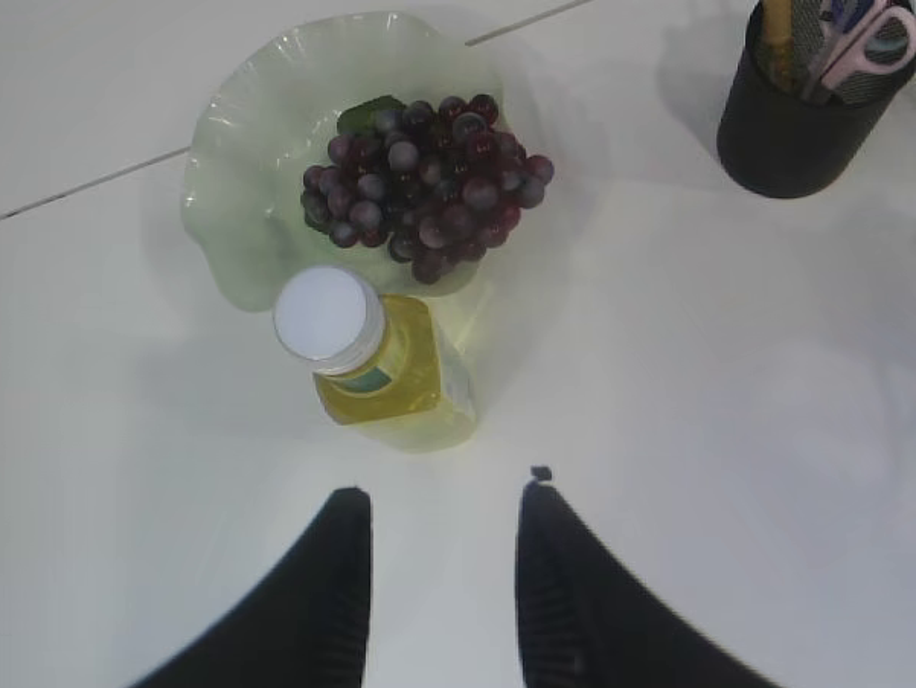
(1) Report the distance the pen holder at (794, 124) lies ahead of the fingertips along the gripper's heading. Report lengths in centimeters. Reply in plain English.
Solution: The axial distance from the jaws to the pen holder is 30.6 centimeters.
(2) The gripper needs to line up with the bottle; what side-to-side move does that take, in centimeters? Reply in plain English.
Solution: Lining my fingers up with the bottle takes a sideways move of 2.3 centimeters to the left.
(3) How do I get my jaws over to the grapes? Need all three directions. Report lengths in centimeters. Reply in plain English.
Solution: In gripper coordinates, the offset from the fingertips to the grapes is 0.5 centimeters to the left, 0.4 centimeters up and 34.3 centimeters forward.
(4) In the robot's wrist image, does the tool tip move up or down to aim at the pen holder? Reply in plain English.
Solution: Per the wrist feed, pointing the jaws at the pen holder needs a move up.
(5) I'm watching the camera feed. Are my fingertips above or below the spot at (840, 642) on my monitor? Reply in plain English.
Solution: In the image, the fingertips are above the spot at (840, 642).
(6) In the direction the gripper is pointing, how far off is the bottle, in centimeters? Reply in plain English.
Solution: Counting only the direction the gripper points, the bottle is ahead of the jaw tips by 19.6 centimeters.
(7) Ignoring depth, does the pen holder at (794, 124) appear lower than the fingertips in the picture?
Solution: No.
